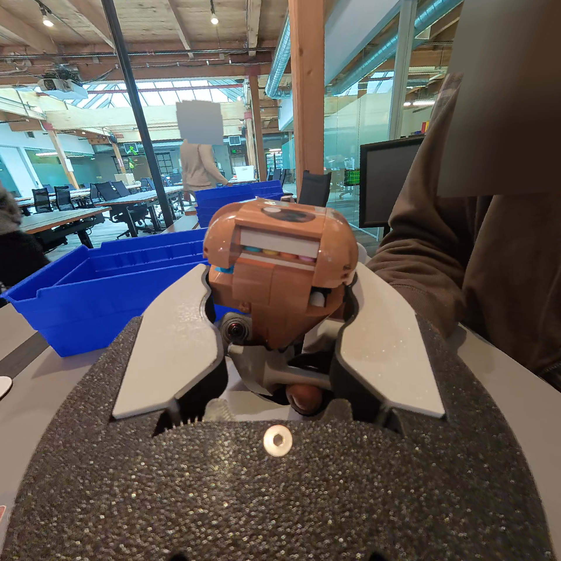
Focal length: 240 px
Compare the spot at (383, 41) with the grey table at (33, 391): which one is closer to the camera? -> Closer: the grey table at (33, 391)
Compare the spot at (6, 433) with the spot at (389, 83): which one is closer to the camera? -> Closer: the spot at (6, 433)
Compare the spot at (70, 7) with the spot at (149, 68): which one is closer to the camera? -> Closer: the spot at (70, 7)
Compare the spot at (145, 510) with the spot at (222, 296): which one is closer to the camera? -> Closer: the spot at (145, 510)
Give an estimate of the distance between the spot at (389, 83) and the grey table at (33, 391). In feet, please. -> Straight line: 17 ft.
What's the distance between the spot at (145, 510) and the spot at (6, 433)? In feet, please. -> They're about 1 ft apart.
